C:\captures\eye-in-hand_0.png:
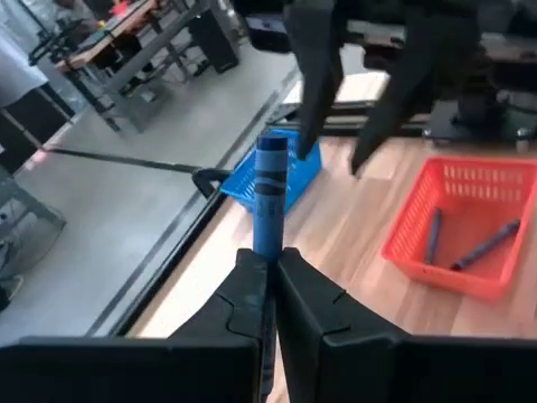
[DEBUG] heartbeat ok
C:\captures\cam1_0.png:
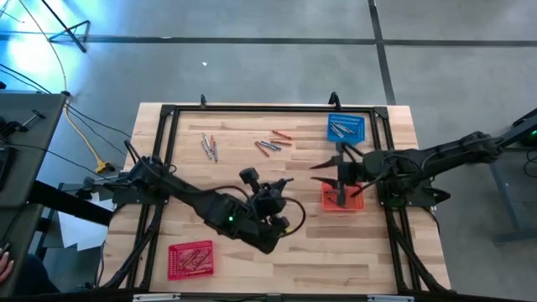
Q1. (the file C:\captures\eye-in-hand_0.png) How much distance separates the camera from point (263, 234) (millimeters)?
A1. ~97 millimeters

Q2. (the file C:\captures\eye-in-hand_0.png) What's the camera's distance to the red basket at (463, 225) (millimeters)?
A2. ~437 millimeters

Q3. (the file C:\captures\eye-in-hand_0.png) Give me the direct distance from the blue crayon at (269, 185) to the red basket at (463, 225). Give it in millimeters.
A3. ~410 millimeters

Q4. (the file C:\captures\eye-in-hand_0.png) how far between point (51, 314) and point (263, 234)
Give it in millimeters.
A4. ~2631 millimeters

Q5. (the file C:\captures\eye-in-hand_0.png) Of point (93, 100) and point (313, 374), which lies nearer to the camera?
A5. point (313, 374)

